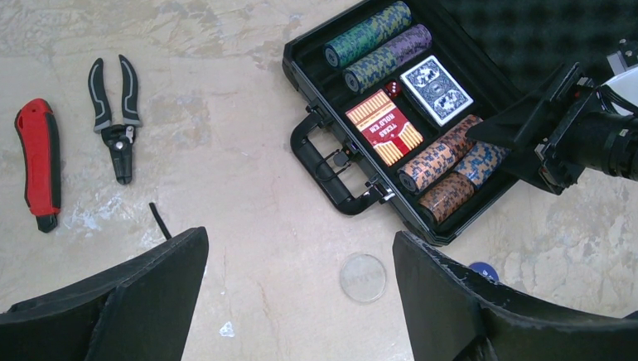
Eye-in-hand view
What is the depth value of point (x=409, y=252) in cm?
Answer:
12.3 cm
Is point (x=102, y=92) nearer to the camera than point (x=421, y=340), or the other way round?
Answer:
point (x=421, y=340)
Which one is farther, camera-wise: point (x=97, y=300) or point (x=12, y=0)?
Answer:
point (x=12, y=0)
